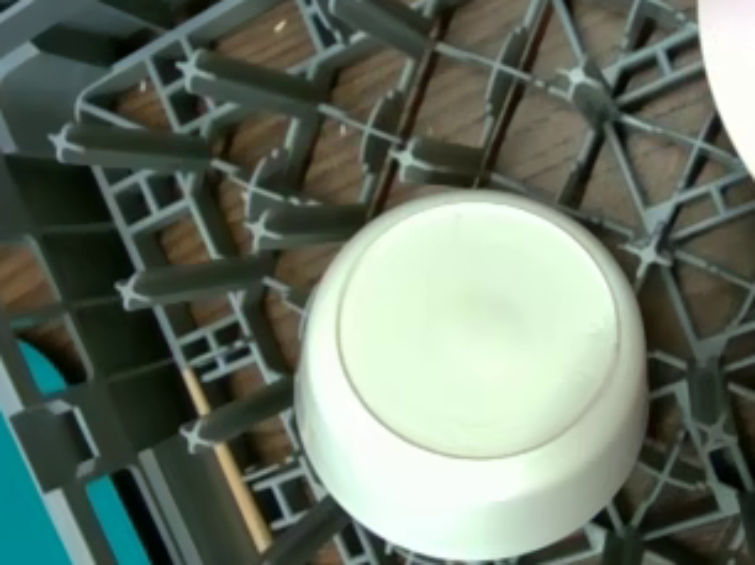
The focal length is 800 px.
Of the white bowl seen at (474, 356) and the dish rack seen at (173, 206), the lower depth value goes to the white bowl.
